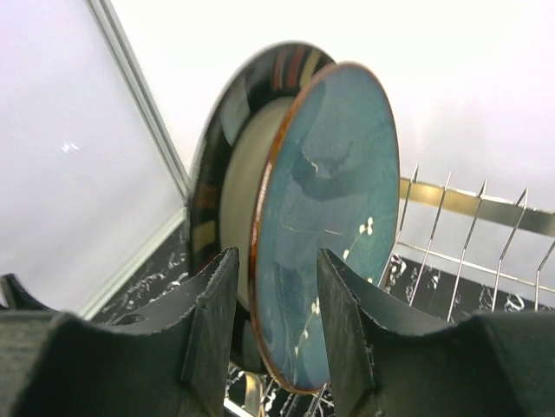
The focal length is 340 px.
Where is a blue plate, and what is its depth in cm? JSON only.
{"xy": [328, 195], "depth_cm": 21.8}
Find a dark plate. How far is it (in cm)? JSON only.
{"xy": [276, 73], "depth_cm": 19.5}
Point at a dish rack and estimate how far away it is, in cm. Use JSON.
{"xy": [512, 217], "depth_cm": 30.3}
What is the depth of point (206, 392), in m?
0.089
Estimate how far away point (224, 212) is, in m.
0.179
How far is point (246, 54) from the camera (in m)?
0.538
